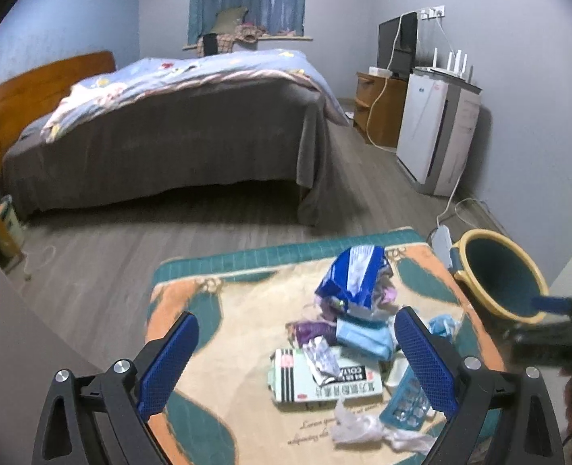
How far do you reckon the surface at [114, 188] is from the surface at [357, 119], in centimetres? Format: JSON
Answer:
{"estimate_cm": 170}
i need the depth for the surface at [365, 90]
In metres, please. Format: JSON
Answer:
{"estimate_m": 1.49}
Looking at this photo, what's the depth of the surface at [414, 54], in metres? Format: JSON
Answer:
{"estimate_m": 1.04}
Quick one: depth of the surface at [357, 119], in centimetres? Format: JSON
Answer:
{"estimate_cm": 175}
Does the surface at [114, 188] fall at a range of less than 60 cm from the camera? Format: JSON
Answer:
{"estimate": false}
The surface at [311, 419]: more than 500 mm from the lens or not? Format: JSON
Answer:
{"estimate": false}
